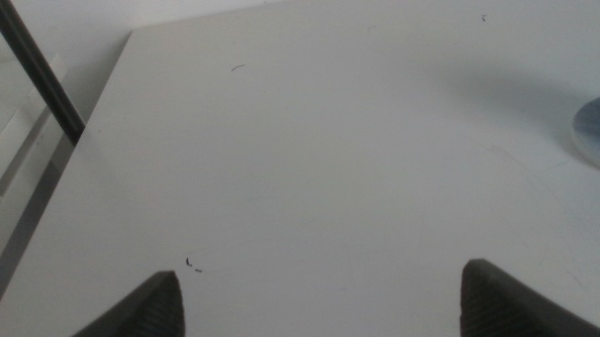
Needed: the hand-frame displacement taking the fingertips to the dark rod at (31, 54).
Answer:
247 millimeters left / 26 millimeters up / 318 millimeters forward
